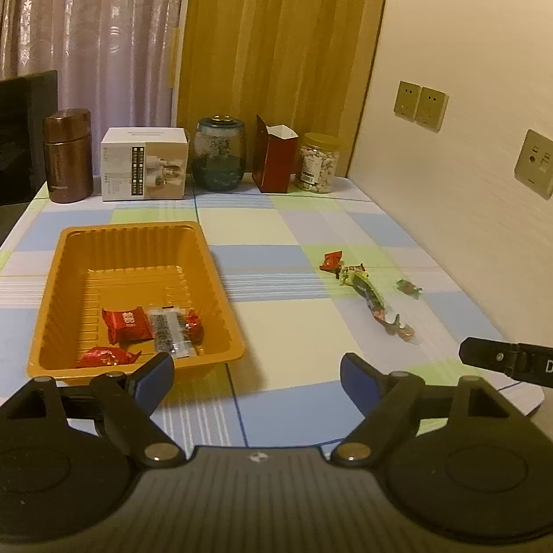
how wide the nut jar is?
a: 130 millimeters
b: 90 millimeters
b

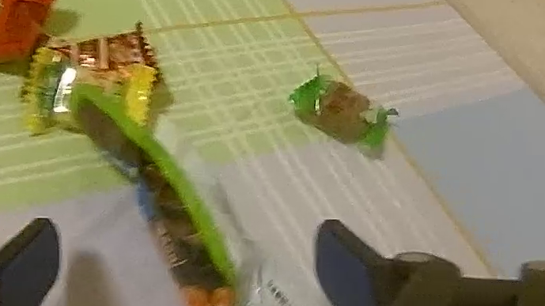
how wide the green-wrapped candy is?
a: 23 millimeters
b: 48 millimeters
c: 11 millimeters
a

